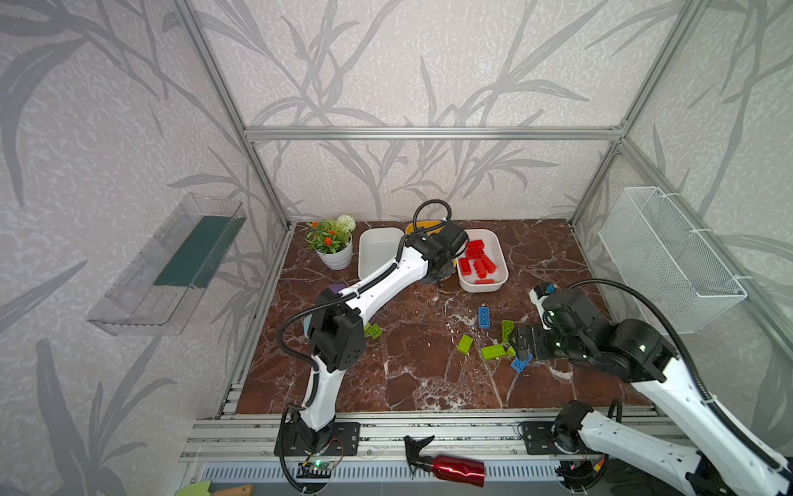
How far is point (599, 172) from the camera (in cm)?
106.7
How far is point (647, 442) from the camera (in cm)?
53.8
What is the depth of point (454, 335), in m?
0.926
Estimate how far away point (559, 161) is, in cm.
107.1
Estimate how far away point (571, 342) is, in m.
0.524
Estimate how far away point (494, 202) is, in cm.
121.2
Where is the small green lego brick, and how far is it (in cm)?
(464, 345), 89.5 cm
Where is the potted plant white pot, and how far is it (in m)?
(332, 239), 0.976 m
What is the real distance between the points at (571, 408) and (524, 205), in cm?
76.8
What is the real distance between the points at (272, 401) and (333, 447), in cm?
21.1
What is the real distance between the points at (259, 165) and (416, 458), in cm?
99.1
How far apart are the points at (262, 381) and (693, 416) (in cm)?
92.3
